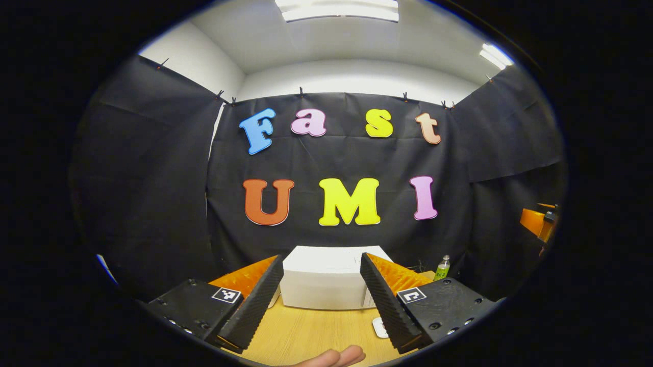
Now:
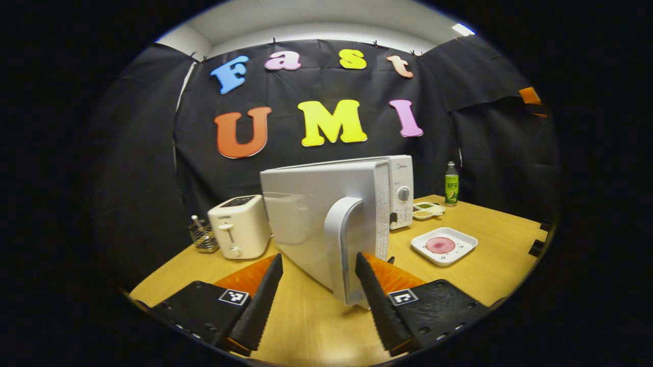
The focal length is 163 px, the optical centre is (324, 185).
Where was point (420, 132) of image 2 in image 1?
[434, 214]
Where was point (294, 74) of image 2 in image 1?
[318, 142]
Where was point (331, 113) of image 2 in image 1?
[350, 194]
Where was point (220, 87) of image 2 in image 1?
[248, 146]
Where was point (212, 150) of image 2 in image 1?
[241, 211]
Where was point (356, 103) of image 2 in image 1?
[376, 182]
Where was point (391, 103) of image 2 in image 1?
[411, 181]
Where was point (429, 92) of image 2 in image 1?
[454, 158]
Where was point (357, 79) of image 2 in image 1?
[381, 151]
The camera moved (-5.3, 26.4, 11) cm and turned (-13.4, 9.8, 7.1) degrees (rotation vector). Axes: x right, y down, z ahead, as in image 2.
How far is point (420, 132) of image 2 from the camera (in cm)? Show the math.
In image 1: (434, 214)
Lens distortion: too large to triangulate
Depth: about 84.4 cm
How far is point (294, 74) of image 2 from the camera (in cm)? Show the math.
In image 1: (318, 142)
Lens distortion: too large to triangulate
Depth: about 72.2 cm
